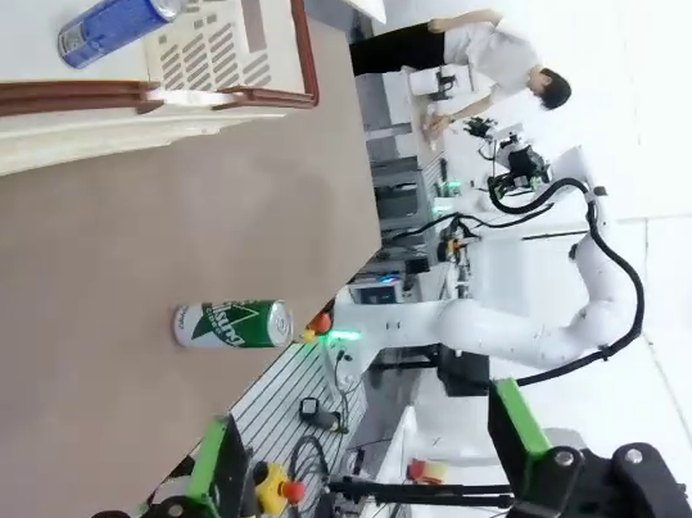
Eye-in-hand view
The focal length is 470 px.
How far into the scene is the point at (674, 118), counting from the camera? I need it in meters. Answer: The point at (674, 118) sits about 2.69 m away.
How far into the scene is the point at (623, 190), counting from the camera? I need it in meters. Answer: The point at (623, 190) sits about 3.06 m away.
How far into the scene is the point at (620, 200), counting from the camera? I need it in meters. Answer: The point at (620, 200) sits about 3.10 m away.
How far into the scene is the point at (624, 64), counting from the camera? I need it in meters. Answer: The point at (624, 64) sits about 2.68 m away.
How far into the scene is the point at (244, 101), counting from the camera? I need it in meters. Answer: The point at (244, 101) sits about 0.27 m away.
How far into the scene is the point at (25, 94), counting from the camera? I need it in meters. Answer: The point at (25, 94) sits about 0.13 m away.
